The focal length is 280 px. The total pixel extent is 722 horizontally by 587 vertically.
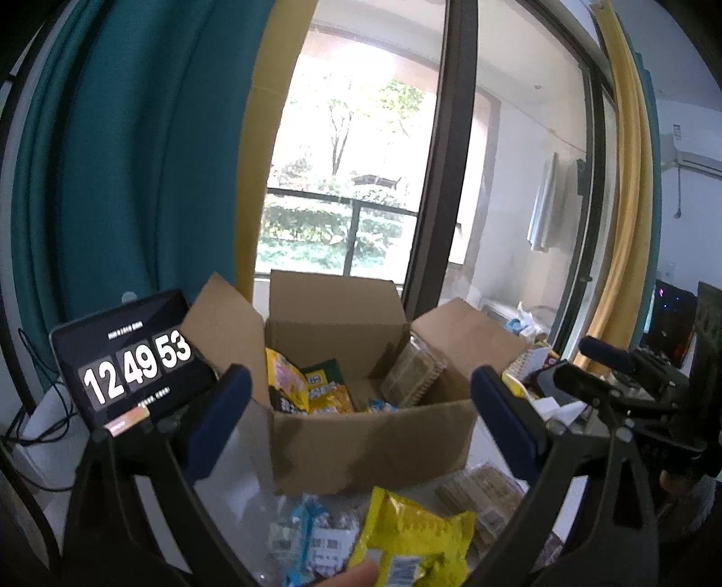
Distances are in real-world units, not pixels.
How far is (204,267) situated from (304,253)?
1.602 meters

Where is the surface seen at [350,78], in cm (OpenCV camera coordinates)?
(-6.5, -157.6, 159.4)

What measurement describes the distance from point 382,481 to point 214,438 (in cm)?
27.3

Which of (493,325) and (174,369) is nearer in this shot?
(174,369)

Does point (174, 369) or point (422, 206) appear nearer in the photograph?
point (174, 369)

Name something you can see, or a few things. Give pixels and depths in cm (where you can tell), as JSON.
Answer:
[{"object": "blue-and-white pack", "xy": [312, 537]}, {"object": "yellow packet", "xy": [416, 542]}, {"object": "tablet", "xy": [131, 361], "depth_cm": 28.0}, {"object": "yellow snack bag", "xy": [283, 384], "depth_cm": 34.7}]

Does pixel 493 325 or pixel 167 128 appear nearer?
pixel 167 128

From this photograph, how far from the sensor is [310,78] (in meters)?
1.494

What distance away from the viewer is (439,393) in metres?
0.412

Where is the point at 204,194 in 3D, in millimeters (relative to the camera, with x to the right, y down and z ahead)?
(-212, -135, 320)

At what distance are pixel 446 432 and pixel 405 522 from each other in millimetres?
142

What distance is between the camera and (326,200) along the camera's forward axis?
6.182 ft

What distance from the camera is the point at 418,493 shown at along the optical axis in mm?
287

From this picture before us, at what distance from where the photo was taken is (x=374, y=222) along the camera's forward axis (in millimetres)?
2062

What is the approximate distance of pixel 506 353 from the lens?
371mm

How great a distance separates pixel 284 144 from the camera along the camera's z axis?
1.654 meters

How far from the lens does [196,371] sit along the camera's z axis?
1.230 ft

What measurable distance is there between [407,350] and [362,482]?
0.839 ft
